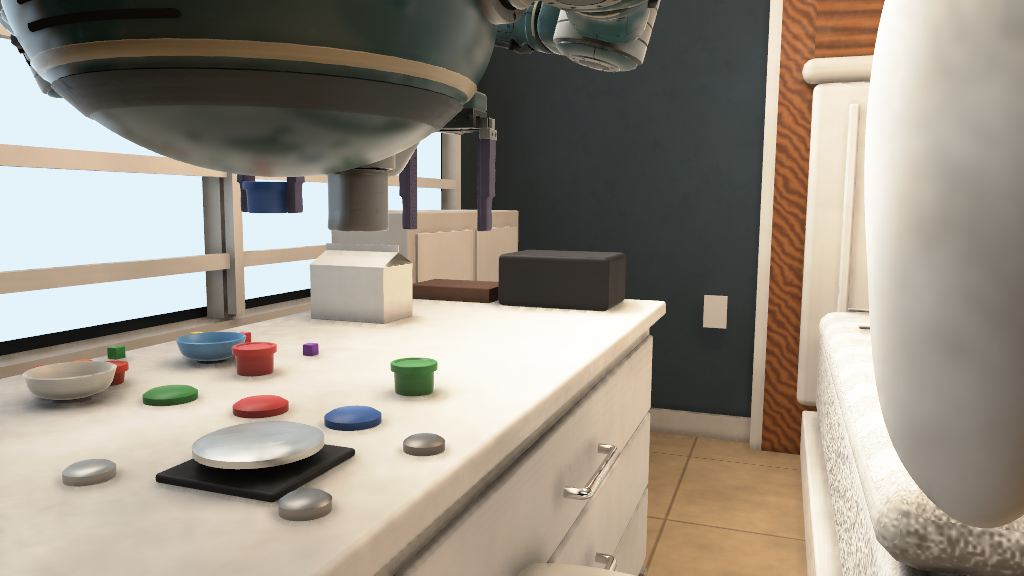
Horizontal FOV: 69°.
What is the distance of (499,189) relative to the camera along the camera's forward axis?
335.4 cm

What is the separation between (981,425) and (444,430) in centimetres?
48.3

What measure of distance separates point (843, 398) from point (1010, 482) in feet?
3.307

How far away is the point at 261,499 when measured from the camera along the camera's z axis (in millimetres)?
580

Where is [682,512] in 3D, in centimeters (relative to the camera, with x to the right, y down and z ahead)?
(54.4, 71.7, 236.3)

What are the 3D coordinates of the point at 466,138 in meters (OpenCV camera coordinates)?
(-0.198, -0.650, 3.215)

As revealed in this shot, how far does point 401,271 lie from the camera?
1.490 metres

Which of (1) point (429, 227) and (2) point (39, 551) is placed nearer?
(2) point (39, 551)

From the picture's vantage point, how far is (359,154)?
451 millimetres

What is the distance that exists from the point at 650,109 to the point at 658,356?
1.045m

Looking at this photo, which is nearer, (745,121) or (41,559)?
(41,559)

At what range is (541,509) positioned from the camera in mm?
968

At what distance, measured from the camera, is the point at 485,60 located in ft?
1.525

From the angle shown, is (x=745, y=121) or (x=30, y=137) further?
(x=745, y=121)

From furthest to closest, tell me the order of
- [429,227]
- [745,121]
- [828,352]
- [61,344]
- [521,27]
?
[745,121]
[429,227]
[828,352]
[61,344]
[521,27]

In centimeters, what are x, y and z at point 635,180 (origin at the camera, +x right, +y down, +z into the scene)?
(52.4, -45.6, 313.9)

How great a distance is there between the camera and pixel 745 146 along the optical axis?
2973mm

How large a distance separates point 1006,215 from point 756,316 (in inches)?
104.34

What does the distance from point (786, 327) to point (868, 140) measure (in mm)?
2368

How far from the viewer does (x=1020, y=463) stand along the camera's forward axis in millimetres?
426

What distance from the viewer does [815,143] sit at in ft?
8.842

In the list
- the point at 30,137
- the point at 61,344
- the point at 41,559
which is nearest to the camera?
the point at 41,559

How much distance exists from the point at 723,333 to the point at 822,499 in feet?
3.992
